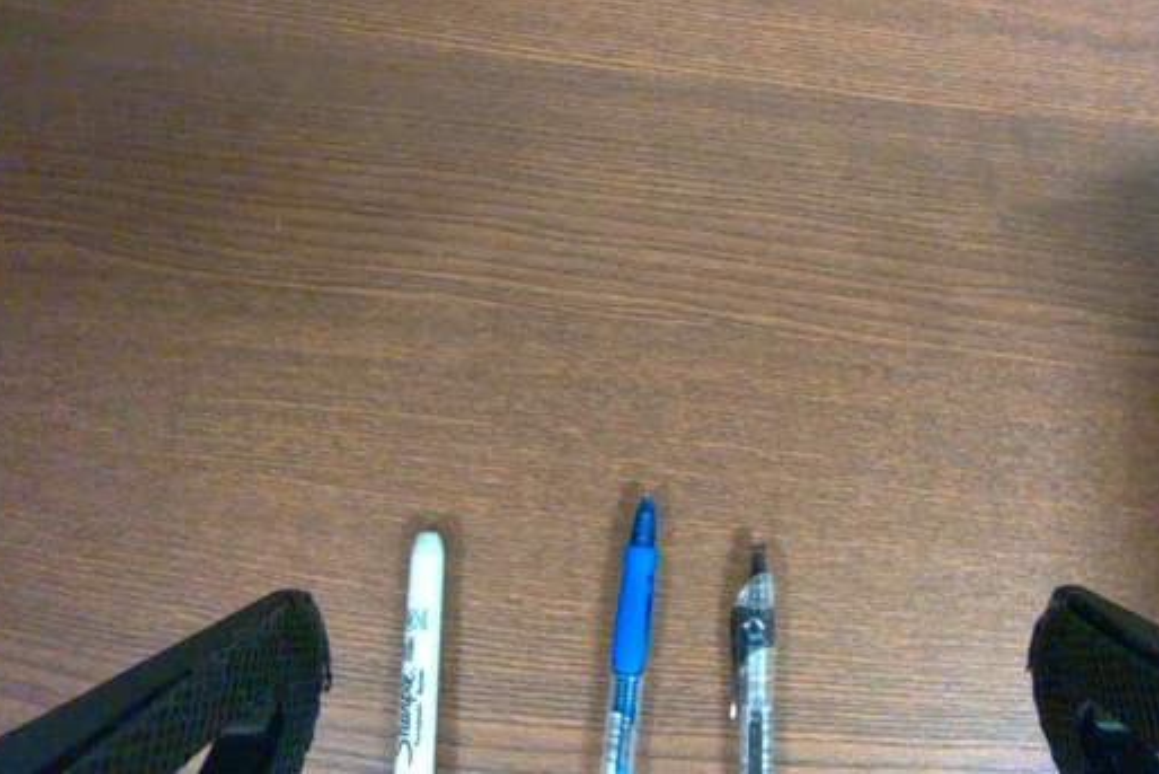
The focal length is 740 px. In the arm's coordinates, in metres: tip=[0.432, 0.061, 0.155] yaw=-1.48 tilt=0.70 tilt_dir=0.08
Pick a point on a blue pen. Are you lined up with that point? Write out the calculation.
Blue pen: at (634, 637)
Spot straight below the gripper: (679, 583)
Offset right in the picture ≈ -0.015 m
Offset up in the picture ≈ -0.017 m
Picture right, in the arm's axes = (cos(yaw), sin(yaw)) = (cos(-1.48), sin(-1.48)) = (0.091, -0.996)
Picture up, in the arm's axes = (-sin(yaw), cos(yaw)) = (0.996, 0.091)
Move = offset right × picture right + offset up × picture up = -0.015 × (0.091, -0.996) + (-0.017) × (0.996, 0.091) = (-0.018, 0.013) m
Goal = tip + move = (0.432, 0.061) + (-0.018, 0.013) = (0.414, 0.074) m
Distance to move = √((-0.018)² + 0.013²) = 0.022 m
Lined up (within 0.02 m)? 0.022 ≥ 0.02, so no
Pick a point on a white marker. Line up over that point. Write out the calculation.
White marker: at (422, 662)
Spot straight below the gripper: (679, 583)
Offset right in the picture ≈ -0.083 m
Offset up in the picture ≈ -0.026 m
Picture right, in the arm's axes = (cos(yaw), sin(yaw)) = (cos(-1.48), sin(-1.48)) = (0.091, -0.996)
Picture up, in the arm's axes = (-sin(yaw), cos(yaw)) = (0.996, 0.091)
Move = offset right × picture right + offset up × picture up = -0.083 × (0.091, -0.996) + (-0.026) × (0.996, 0.091) = (-0.033, 0.080) m
Goal = tip + move = (0.432, 0.061) + (-0.033, 0.080) = (0.399, 0.141) m
Distance to move = √((-0.033)² + 0.080²) = 0.087 m
Lined up before the move (within 0.02 m)? 0.087 ≥ 0.02, so no
